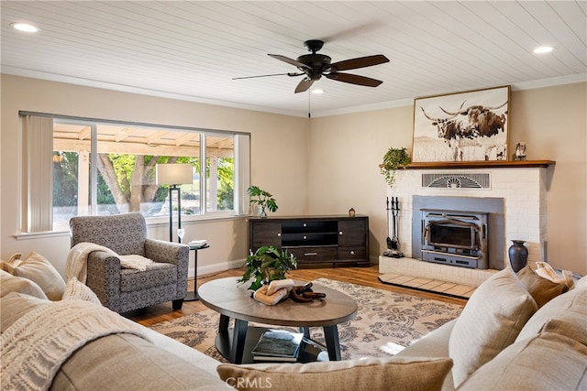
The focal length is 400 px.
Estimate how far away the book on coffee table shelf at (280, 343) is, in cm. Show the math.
Edges: (256, 344), (299, 347)
True span: about 27.0 cm
Apparent span = sqrt((299 - 256)^2 + (347 - 344)^2) = 43 px
Depth = focal length * true span / apparent span = 400 * 27.0 / 43 = 251.2 cm
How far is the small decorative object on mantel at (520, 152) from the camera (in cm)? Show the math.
Edges: (520, 142), (520, 160)
True span: about 21.3 cm
Apparent span = 160 - 142 = 18 px
Depth = focal length * true span / apparent span = 400 * 21.3 / 18 = 473.3 cm
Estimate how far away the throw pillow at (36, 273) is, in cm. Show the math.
Edges: (15, 266), (61, 298)
True span: about 27.1 cm
Apparent span = sqrt((61 - 15)^2 + (298 - 266)^2) = 56 px
Depth = focal length * true span / apparent span = 400 * 27.1 / 56 = 193.6 cm
